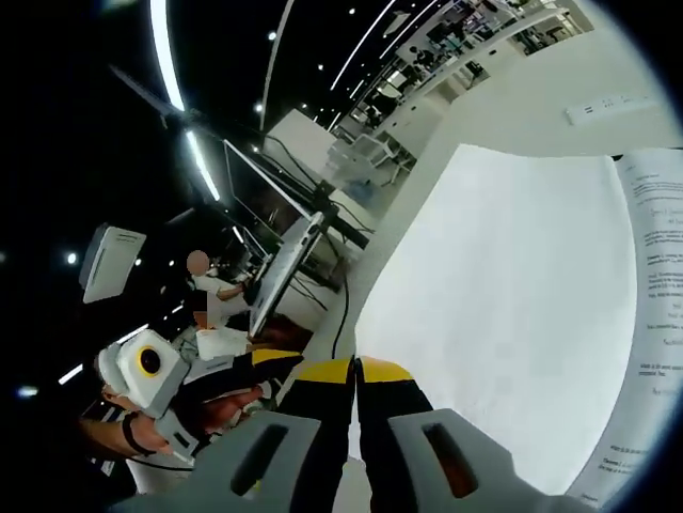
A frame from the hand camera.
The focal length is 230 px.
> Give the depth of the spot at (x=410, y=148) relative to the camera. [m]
2.463 m
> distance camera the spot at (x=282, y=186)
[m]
0.392 m
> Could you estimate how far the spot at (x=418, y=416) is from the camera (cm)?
6.0 cm
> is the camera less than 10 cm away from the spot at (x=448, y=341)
no
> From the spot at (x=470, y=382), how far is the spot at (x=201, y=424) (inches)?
10.3 in
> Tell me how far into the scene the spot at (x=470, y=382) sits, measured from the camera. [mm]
136 mm
